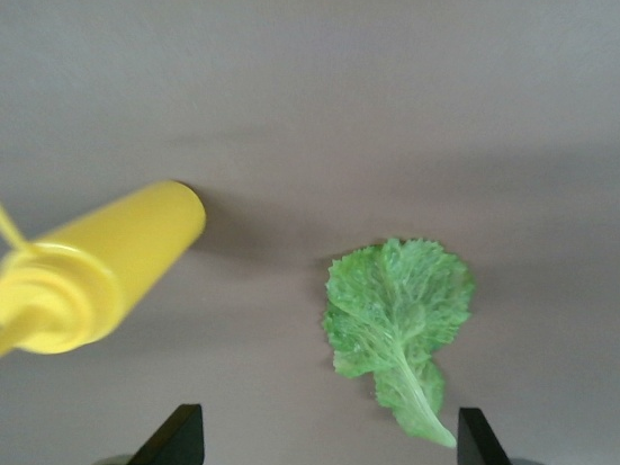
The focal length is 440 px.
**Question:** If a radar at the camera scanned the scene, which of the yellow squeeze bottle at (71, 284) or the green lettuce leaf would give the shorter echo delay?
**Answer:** the yellow squeeze bottle

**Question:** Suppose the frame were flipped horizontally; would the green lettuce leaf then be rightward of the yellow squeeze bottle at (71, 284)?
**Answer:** no

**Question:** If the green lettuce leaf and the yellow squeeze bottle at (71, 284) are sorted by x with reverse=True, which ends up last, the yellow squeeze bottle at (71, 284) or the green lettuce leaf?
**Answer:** the yellow squeeze bottle

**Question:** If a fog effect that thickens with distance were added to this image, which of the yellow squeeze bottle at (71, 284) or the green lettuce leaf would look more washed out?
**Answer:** the green lettuce leaf

